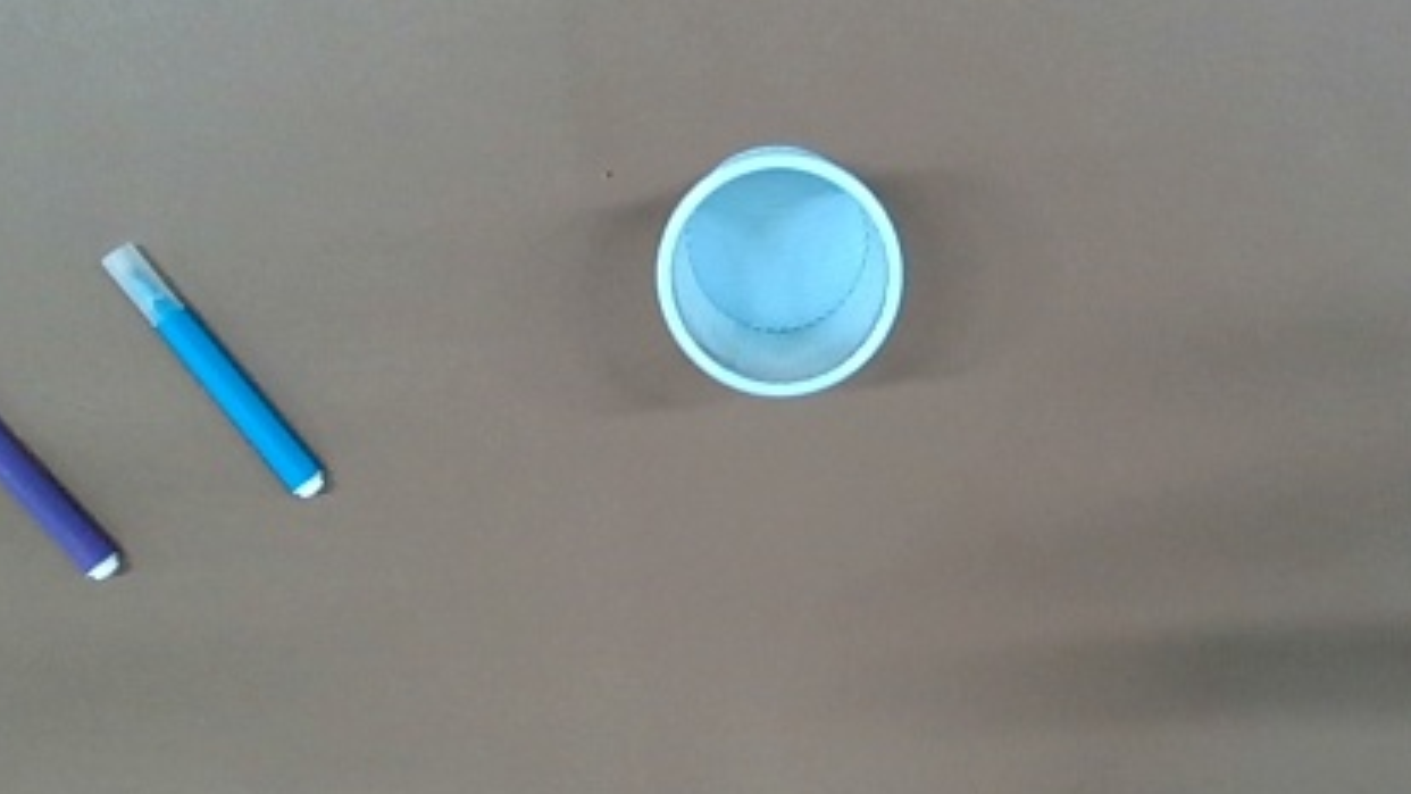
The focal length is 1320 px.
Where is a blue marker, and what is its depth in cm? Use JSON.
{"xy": [226, 383], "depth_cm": 58.1}
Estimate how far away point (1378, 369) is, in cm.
60.2
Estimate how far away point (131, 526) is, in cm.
60.5
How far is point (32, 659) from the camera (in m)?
0.62
